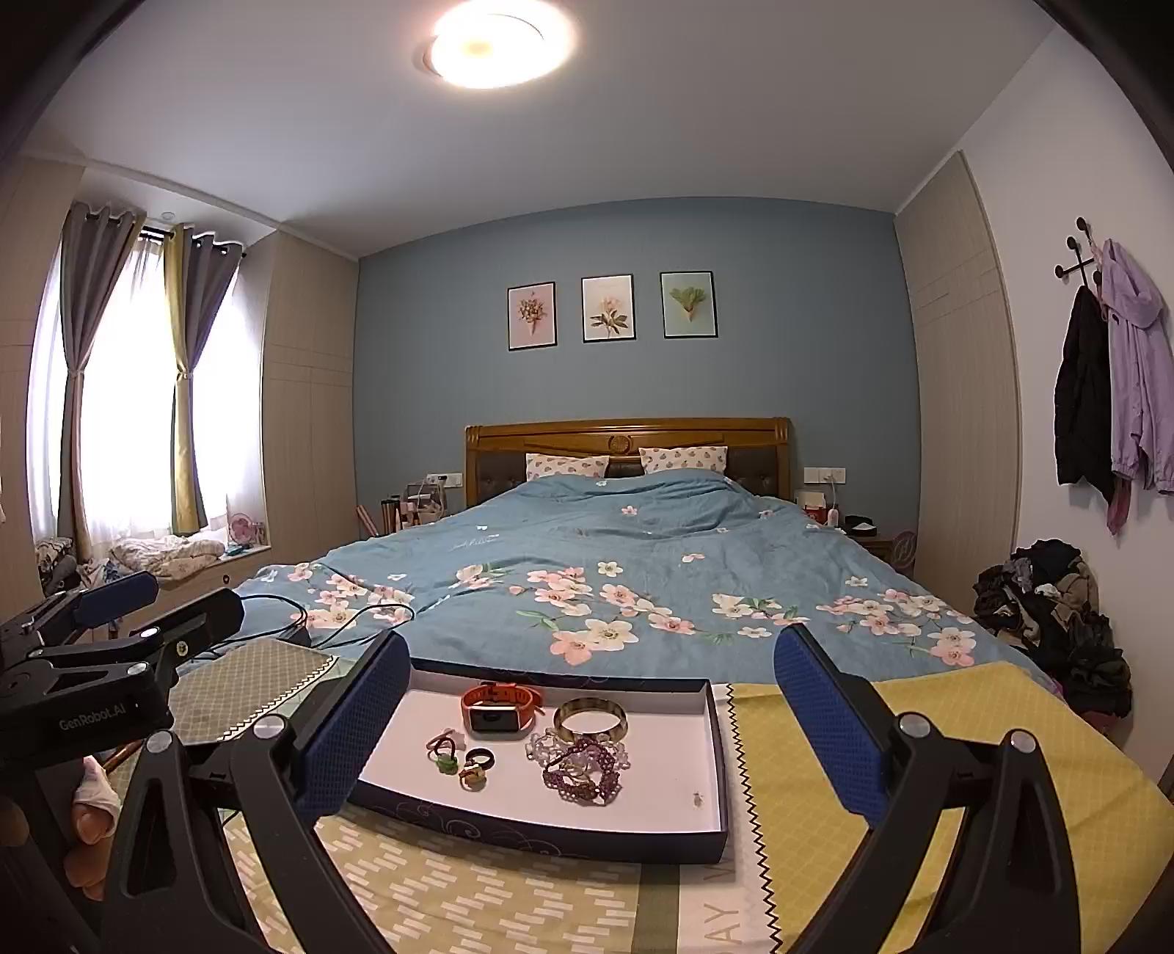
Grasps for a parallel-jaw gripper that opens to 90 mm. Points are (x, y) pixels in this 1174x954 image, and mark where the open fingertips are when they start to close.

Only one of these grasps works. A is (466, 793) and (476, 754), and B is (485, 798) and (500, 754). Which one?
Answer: A

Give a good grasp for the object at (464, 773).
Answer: [[445, 799], [498, 753]]

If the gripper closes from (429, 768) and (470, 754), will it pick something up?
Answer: Yes

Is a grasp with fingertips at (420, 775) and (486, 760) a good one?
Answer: No

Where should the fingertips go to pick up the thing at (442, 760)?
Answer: [[422, 762], [467, 746]]

